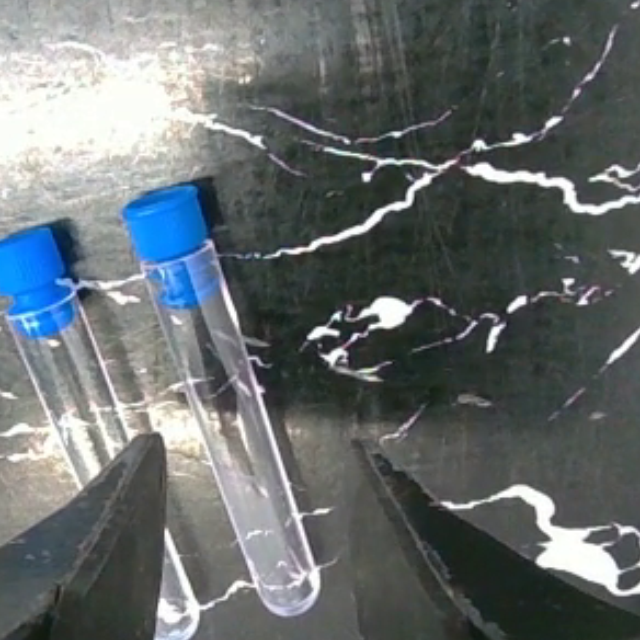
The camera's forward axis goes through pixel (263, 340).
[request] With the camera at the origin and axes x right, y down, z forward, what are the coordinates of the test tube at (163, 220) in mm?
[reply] (-16, -19, 140)
